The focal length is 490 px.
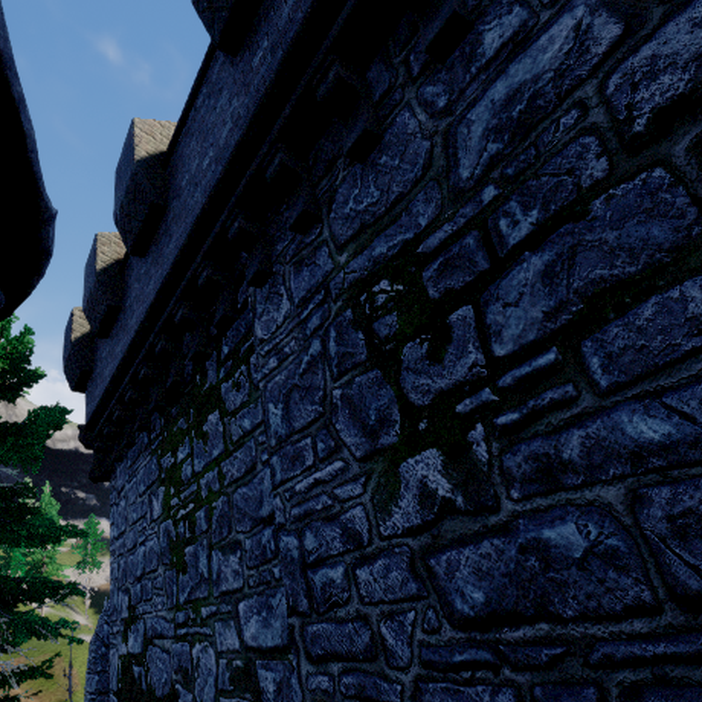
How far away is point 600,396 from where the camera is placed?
8.49ft

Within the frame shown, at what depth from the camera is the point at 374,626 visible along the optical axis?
3.58 meters

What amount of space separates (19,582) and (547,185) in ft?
43.6

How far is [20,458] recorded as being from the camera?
10908 mm

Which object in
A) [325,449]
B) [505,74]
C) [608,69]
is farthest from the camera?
[325,449]

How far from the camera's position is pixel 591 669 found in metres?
2.38

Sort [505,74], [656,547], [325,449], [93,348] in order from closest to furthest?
[656,547], [505,74], [325,449], [93,348]

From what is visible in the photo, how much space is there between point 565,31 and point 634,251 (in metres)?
1.48

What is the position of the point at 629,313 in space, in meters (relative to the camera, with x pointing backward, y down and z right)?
(-2.55, -0.17, 1.38)

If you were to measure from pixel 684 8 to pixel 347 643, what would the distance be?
14.8 feet

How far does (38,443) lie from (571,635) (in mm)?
11630

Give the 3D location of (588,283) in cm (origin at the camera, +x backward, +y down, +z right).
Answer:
(-275, -35, 126)

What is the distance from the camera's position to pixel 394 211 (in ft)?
13.6

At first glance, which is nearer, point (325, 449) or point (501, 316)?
point (501, 316)

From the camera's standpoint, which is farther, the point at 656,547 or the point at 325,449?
the point at 325,449

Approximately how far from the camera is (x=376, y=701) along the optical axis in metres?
3.45

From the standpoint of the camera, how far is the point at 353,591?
12.6 feet

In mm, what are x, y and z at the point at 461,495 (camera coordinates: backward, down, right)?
(-3158, 952, 712)

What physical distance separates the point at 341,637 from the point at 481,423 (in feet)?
7.36

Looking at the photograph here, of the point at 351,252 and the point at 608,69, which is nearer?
the point at 608,69

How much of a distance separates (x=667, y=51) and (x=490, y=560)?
2.83 meters

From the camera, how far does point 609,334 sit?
8.56 feet

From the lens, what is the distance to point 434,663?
311 cm
